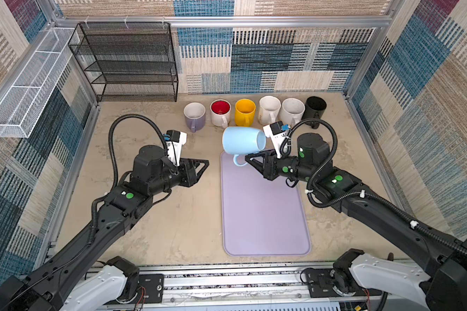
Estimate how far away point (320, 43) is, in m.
1.08
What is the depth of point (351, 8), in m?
0.96
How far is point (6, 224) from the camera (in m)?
0.73
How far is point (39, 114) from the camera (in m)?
0.72
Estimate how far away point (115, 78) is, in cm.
119.1
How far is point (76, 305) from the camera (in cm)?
49.5
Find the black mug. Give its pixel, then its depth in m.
(315, 105), 1.070 m
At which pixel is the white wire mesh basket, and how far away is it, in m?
(16, 116), 0.713 m
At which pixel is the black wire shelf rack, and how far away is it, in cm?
(123, 62), 112.4 cm
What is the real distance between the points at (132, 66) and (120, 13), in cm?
24.5
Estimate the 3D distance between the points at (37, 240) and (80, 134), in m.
0.44
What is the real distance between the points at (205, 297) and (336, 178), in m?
0.49
